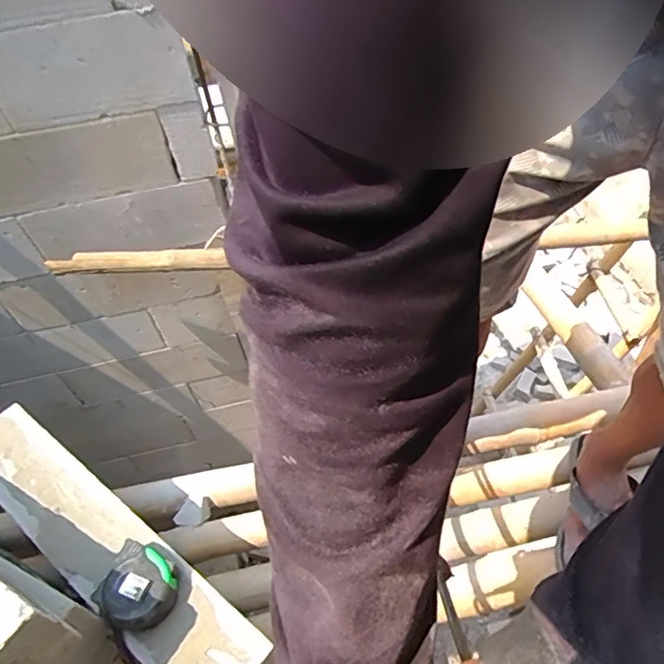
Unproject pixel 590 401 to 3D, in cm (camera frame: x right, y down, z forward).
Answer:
(48.4, 12.9, 98.8)

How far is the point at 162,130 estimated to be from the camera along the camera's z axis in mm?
1281

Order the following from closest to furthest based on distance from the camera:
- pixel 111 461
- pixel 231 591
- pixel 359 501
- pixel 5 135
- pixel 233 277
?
1. pixel 359 501
2. pixel 231 591
3. pixel 5 135
4. pixel 233 277
5. pixel 111 461

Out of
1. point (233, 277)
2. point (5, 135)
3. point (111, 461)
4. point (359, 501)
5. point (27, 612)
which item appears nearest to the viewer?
point (359, 501)

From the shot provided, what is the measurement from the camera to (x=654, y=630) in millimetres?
204

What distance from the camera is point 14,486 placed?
2.485 feet

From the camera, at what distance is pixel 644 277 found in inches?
31.57

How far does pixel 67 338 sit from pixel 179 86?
3.169 ft

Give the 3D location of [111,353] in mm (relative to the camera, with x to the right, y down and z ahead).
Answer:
(-766, 72, 1904)

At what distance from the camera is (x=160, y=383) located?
6.794 ft

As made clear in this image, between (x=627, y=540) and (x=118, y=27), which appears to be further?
(x=118, y=27)

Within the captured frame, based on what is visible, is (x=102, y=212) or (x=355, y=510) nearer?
(x=355, y=510)

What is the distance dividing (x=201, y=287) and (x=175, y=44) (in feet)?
2.327

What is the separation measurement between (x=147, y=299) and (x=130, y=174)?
45.3 cm

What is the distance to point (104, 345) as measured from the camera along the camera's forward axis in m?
1.860

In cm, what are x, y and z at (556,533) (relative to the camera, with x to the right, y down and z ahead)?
(34.8, 31.2, 82.3)

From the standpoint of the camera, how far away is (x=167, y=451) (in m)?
2.401

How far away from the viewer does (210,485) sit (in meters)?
0.944

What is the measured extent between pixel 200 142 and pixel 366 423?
1325mm

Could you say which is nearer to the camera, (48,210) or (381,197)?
(381,197)

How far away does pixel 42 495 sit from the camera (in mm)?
751

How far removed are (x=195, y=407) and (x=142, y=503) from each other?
4.391 ft

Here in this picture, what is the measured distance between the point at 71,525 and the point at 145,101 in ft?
3.051
